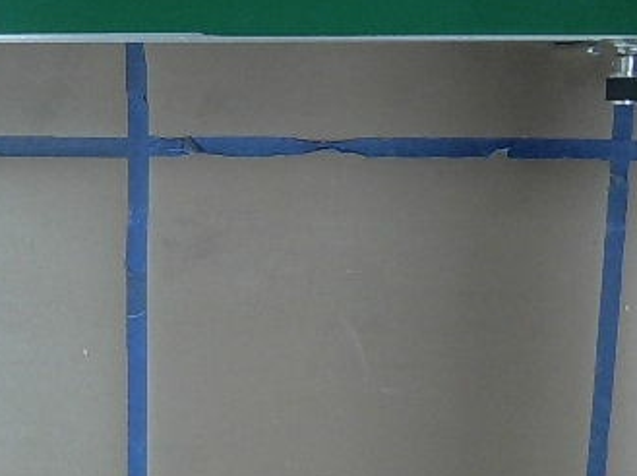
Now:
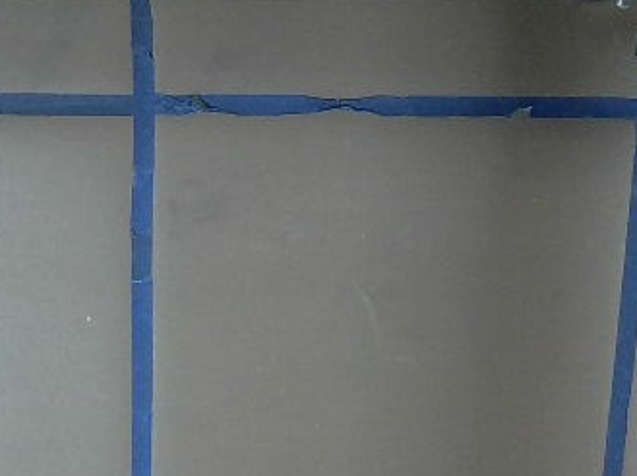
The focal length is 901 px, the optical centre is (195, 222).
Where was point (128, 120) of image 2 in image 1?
[123, 162]
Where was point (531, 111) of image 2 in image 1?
[509, 152]
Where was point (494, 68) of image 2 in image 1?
[473, 111]
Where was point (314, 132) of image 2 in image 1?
[301, 172]
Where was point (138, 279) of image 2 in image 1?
[133, 314]
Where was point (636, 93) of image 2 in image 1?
[608, 135]
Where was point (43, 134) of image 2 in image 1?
[41, 175]
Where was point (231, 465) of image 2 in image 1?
out of view
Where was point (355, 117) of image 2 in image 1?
[340, 157]
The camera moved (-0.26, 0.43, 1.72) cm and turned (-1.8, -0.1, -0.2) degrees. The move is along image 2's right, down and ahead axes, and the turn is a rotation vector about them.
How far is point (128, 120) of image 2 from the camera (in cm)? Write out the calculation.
Match in image 1: (123, 162)
Lens distortion: small
With the camera's turn undone = (123, 162) rotated by (1.8, 0.1, 0.2) degrees = (125, 133)
Shift in y = 133 − 120 = 13 px
Pixels from centre = 133 − 222 = -89 px
Depth = (focal length × move down − pixels from centre × move ahead) / shift = (901 × 0.43 − (-89) × 1.72) / 13 = (387.43 − (-153.08)) / 13 = 540.51 / 13 = 41.6 cm
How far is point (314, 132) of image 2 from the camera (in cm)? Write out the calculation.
Match in image 1: (301, 172)
Lens distortion: small
With the camera's turn undone = (301, 172) rotated by (1.8, 0.1, 0.2) degrees = (303, 144)
Shift in y = 144 − 132 = 12 px
Pixels from centre = 144 − 222 = -78 px
Depth = (focal length × move down − pixels from centre × move ahead) / shift = (901 × 0.43 − (-78) × 1.72) / 12 = (387.43 − (-134.16)) / 12 = 521.59 / 12 = 43.5 cm
